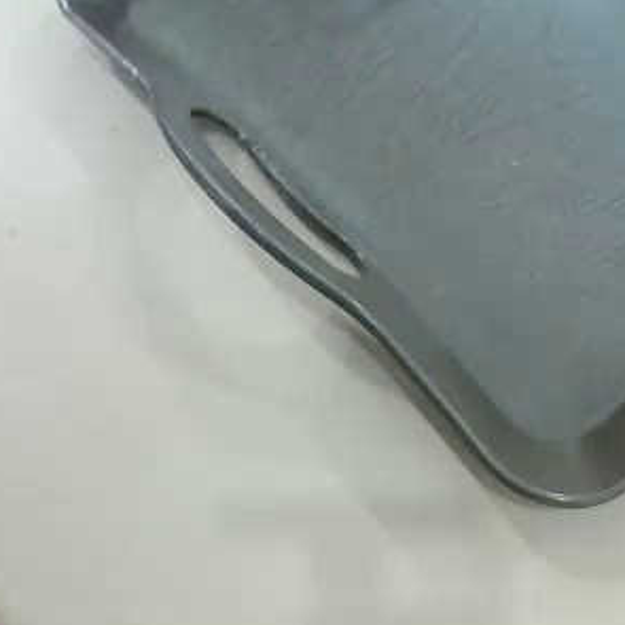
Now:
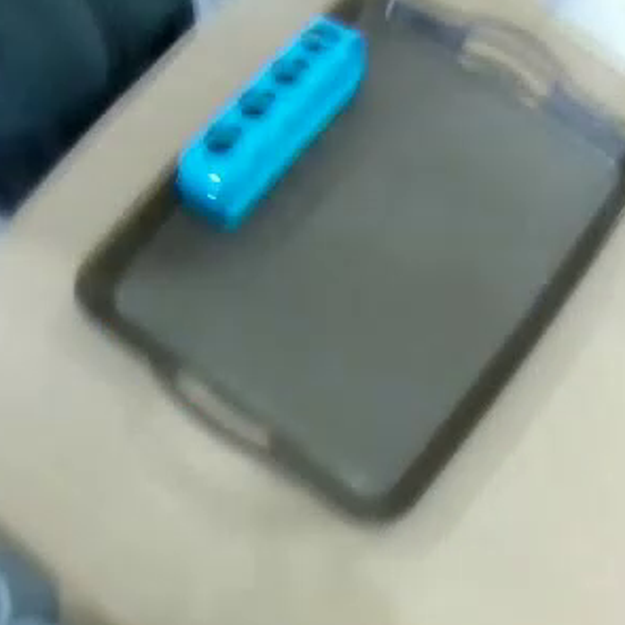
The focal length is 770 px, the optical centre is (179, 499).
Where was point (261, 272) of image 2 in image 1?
[394, 7]
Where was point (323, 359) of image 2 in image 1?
[486, 161]
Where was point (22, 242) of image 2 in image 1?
out of view
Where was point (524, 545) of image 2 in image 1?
out of view
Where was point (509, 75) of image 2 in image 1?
out of view
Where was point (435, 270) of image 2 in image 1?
out of view
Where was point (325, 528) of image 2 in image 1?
[431, 486]
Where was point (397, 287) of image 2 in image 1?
out of view
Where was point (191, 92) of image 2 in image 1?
out of view
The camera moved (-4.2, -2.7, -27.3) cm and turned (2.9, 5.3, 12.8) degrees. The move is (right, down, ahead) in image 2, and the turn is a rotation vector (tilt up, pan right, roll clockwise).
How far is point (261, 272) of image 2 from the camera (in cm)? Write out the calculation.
In image 1: (394, 7)
Lens distortion: too large to triangulate
Depth by eye ≈ 53.7 cm
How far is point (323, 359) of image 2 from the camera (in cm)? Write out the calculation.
In image 1: (486, 161)
Lens distortion: too large to triangulate
Depth by eye ≈ 52.4 cm
